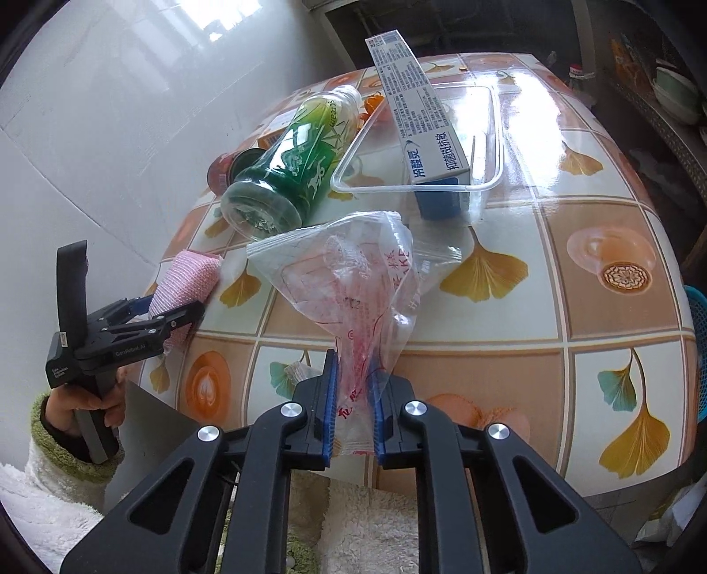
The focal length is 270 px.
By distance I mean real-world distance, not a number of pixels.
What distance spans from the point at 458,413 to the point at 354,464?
6.5 centimetres

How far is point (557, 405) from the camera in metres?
0.094

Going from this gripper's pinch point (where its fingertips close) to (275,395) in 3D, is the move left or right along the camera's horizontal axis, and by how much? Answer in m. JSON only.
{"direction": "left", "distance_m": 0.051}

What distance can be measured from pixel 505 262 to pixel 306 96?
58.7cm

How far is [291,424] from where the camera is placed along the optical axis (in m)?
0.069

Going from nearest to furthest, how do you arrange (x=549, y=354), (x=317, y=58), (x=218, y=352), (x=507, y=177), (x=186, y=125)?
(x=549, y=354) → (x=507, y=177) → (x=218, y=352) → (x=186, y=125) → (x=317, y=58)

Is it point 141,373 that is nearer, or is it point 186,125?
point 141,373

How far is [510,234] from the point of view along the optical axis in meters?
0.147

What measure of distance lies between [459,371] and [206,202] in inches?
17.45

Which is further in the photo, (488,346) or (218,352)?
(218,352)

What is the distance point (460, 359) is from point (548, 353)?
0.156 feet

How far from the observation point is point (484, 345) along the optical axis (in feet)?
0.413

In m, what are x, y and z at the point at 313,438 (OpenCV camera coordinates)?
(-0.010, 0.040, 0.067)

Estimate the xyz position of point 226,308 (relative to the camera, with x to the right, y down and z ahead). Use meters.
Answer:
(-0.118, 0.015, 0.239)

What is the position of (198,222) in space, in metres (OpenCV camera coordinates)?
(-0.240, -0.110, 0.371)

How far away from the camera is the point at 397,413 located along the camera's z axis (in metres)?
0.076

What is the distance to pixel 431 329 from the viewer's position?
5.62 inches

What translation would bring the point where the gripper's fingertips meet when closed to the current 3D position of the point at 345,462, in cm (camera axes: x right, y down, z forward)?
(-0.4, 6.1, 0.6)

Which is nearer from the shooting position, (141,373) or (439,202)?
(439,202)

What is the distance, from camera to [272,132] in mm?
349

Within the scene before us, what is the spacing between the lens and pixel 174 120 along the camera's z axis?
0.323 m

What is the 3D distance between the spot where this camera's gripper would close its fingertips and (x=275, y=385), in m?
0.074

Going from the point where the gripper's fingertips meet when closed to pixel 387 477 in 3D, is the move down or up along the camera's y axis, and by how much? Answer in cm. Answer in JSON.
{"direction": "down", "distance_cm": 6.2}

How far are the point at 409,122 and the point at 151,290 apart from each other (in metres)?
0.404

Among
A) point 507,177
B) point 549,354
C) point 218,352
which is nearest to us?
point 549,354

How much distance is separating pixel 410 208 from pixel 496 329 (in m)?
0.109

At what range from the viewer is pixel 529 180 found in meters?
0.158
